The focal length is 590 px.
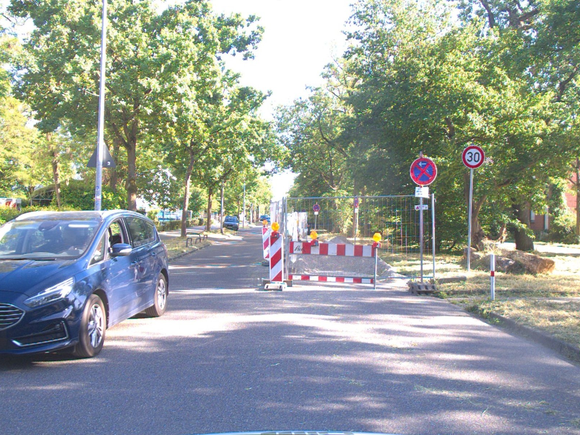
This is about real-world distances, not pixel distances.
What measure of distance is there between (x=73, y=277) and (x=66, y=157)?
3511 centimetres

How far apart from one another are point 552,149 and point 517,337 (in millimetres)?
14085

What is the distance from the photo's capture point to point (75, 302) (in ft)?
21.3

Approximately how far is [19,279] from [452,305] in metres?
7.69

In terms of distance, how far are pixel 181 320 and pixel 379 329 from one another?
9.81 ft

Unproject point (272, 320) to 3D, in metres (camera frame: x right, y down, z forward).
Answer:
(-0.27, 1.49, 8.84)

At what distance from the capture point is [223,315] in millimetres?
9467

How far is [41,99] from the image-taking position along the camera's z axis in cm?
2079

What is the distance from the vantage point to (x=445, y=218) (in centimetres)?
2619

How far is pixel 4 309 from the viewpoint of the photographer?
628 cm

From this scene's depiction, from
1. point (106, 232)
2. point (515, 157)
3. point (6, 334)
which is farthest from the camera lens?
point (515, 157)

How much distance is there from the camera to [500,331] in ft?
27.7

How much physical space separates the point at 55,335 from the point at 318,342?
3108mm

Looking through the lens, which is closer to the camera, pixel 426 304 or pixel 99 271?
pixel 99 271

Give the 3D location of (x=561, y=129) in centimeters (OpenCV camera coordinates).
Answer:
(936, -288, 2038)

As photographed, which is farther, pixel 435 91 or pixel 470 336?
pixel 435 91

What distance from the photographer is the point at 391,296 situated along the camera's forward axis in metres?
12.2

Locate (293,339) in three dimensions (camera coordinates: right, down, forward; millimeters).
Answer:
(46, 1466, 7426)

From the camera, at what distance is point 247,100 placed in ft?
119

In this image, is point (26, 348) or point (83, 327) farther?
point (26, 348)

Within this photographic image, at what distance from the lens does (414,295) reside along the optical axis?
1255 cm

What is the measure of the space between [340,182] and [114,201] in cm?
2302

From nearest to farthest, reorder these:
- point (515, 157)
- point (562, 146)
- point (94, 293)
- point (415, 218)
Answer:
point (94, 293), point (562, 146), point (515, 157), point (415, 218)
